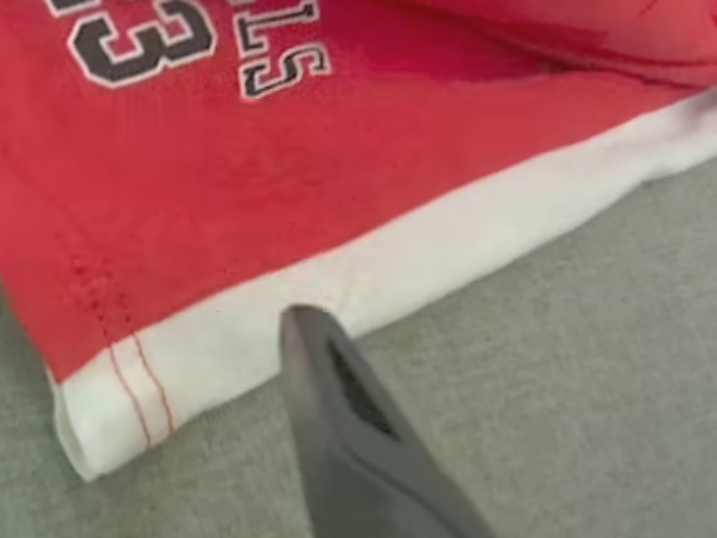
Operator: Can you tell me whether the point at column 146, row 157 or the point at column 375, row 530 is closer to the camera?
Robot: point at column 375, row 530
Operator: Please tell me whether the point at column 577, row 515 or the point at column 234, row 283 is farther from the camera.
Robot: point at column 577, row 515
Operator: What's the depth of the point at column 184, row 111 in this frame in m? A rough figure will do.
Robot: 0.16
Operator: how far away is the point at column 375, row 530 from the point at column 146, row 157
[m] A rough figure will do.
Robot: 0.09
